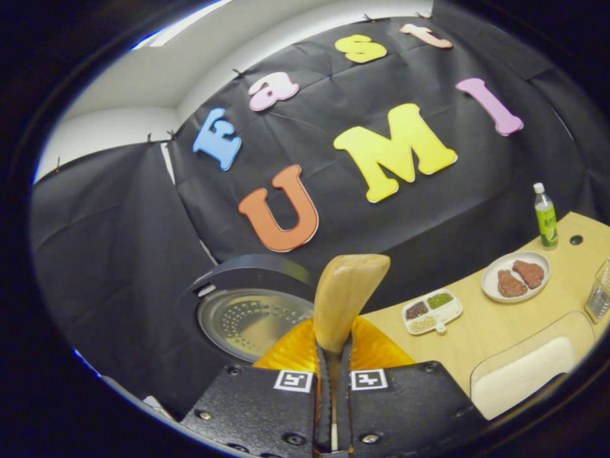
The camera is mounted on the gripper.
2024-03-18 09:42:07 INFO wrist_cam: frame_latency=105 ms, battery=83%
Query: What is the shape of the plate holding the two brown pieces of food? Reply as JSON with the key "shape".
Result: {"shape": "round"}
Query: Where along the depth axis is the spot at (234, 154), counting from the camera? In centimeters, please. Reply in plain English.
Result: It's roughly 73.2 cm from the lens.
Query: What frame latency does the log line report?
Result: The log line reports a frame latency of 105 ms.
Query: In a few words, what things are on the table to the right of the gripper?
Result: Bottle, plate of food, divided dish, white board-like object, grater-like object
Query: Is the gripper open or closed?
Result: The gripper is closed around a wooden handle.
